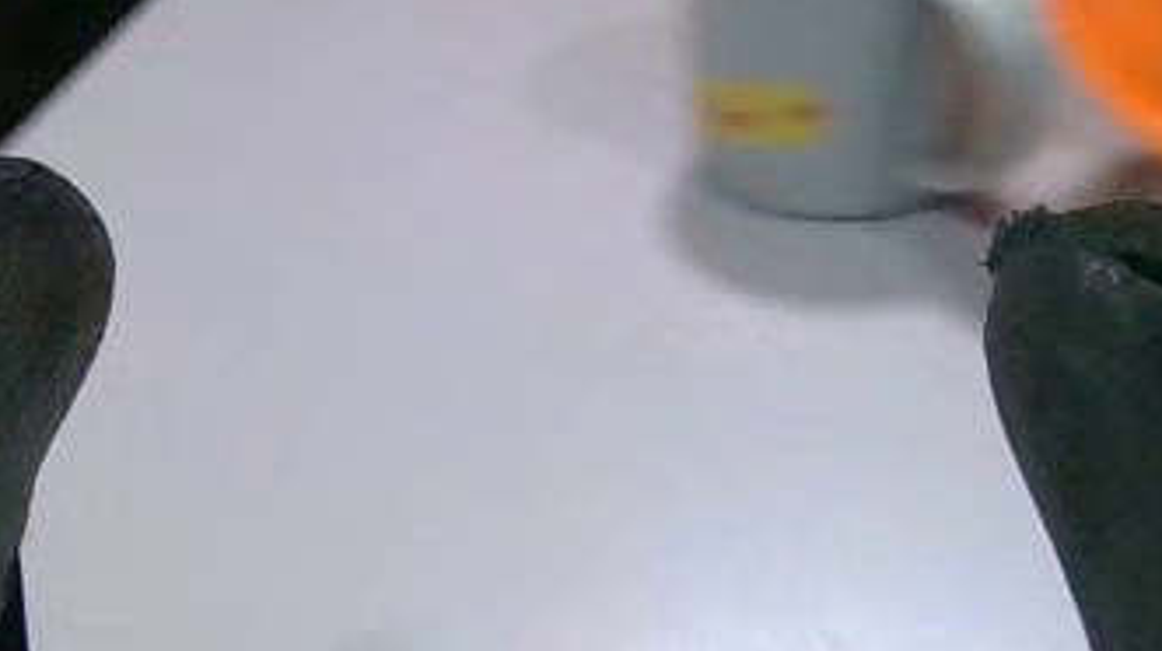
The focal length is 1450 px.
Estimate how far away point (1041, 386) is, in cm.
9.1
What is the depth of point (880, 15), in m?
0.324
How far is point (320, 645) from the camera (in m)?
0.263
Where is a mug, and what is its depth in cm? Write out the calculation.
Location: (869, 71)
Edge pixels: (692, 39), (1027, 6)
Size in the image = √((1027 − 692)² + (39 − 6)²) = 337 px
True size ≈ 7.8 cm
Depth = focal length × true size / size in the image = 1450 × 7.8 / 337 = 33.6 cm
